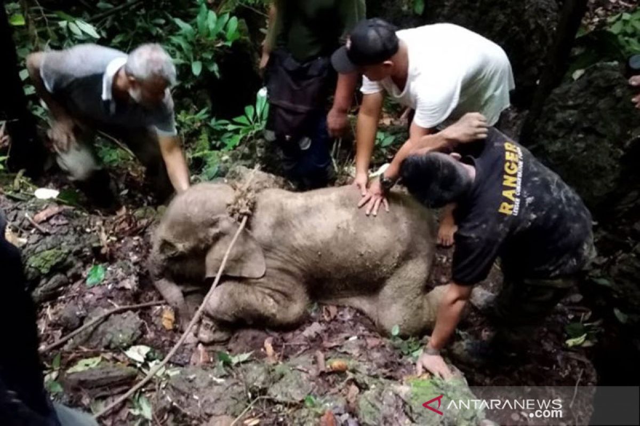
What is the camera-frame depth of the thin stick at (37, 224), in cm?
414.1
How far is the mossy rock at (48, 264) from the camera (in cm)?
400.0
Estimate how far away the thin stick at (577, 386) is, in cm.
375.8
